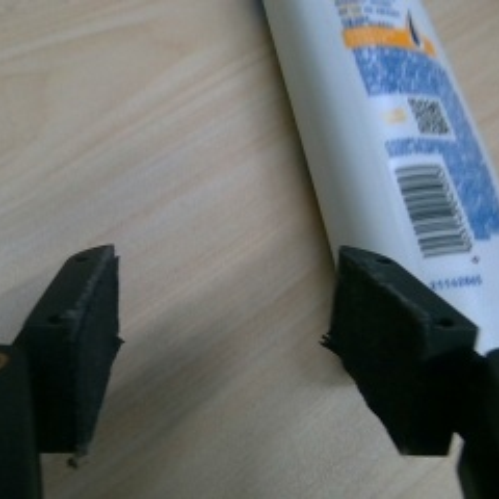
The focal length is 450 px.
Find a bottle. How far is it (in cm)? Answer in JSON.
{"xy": [414, 204], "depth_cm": 11.9}
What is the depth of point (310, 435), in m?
0.131
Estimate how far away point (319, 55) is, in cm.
14.1
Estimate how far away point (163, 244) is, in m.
0.144
